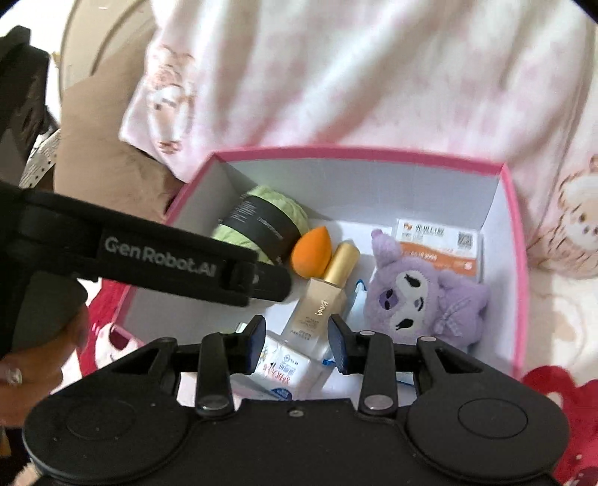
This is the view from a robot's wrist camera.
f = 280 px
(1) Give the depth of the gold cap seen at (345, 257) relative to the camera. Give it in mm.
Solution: 256mm
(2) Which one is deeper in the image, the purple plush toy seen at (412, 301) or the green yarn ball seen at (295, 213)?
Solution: The green yarn ball
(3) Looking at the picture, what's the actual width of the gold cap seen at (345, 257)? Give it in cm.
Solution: 2.2cm
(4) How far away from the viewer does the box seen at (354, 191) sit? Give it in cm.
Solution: 25.9cm
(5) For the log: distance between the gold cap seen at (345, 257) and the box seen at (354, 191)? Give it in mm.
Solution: 64mm
